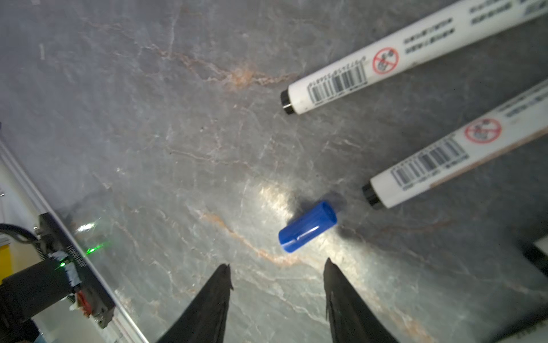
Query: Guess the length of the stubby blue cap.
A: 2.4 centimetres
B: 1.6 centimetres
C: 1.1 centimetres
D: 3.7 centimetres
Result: D
